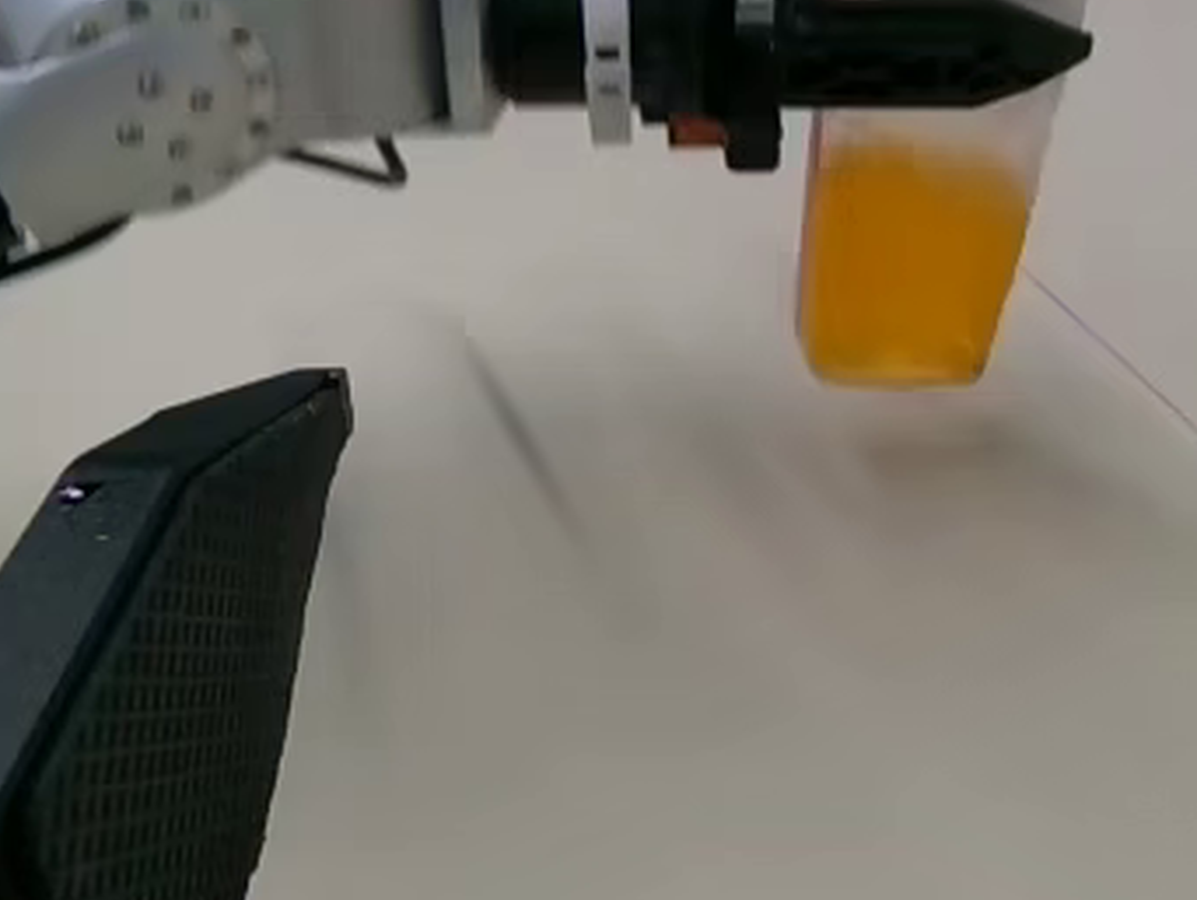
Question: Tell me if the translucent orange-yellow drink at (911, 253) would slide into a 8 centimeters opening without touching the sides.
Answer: Yep.

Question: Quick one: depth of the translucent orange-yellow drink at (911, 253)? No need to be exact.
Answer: Around 35 centimeters.

